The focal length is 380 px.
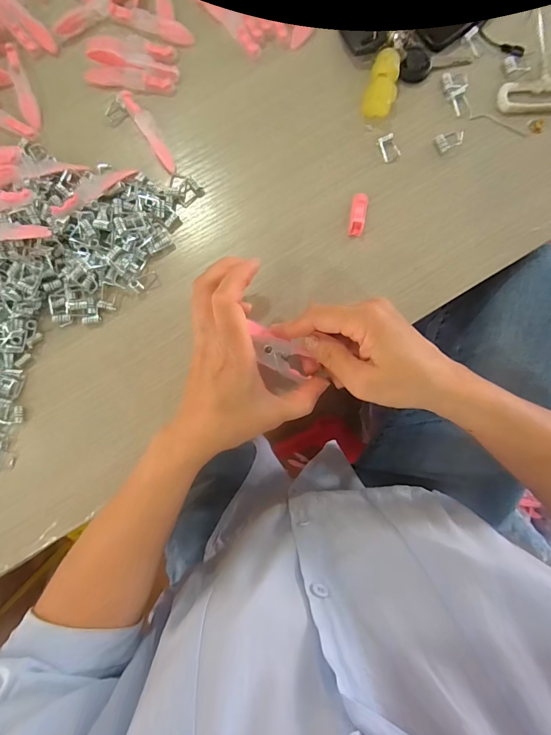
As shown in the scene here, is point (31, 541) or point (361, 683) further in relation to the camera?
point (31, 541)

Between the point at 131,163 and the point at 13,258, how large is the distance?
0.419ft

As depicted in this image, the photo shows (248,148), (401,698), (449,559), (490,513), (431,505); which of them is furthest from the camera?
(490,513)

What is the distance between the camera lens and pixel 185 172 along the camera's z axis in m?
0.324

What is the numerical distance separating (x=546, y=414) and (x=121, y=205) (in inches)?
14.15

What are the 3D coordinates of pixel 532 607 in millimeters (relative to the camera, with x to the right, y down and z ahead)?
(134, 125, 196)

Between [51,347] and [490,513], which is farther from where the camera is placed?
[490,513]

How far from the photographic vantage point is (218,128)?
0.330m

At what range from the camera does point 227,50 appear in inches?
13.02

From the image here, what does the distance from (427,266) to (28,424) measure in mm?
363

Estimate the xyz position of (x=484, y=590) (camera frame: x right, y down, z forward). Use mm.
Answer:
(115, 123, 208)

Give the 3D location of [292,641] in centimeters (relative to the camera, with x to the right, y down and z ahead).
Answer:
(1.0, 15.6, 21.4)

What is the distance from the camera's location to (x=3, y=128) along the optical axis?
13.04 inches

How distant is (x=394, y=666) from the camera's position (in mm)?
201

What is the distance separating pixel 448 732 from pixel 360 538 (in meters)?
0.110

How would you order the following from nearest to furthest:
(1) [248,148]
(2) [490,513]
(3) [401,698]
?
(3) [401,698] < (1) [248,148] < (2) [490,513]

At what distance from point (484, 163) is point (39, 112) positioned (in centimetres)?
39.3

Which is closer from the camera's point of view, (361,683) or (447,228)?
(361,683)

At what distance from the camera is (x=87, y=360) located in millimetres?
319

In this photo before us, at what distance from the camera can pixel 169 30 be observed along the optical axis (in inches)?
12.94

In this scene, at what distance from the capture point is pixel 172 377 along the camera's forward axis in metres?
0.320

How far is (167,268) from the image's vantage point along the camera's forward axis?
1.054 ft

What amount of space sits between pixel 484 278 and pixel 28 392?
1.302 feet
